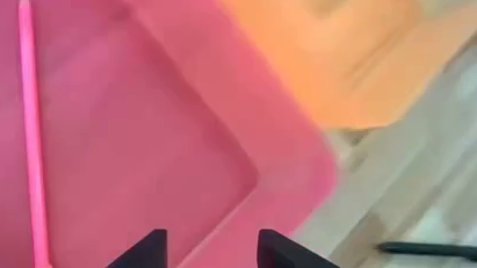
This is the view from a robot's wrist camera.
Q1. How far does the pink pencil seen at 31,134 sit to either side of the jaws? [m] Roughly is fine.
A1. 0.10 m left.

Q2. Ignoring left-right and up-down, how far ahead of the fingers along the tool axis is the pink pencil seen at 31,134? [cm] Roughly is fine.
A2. About 12 cm.

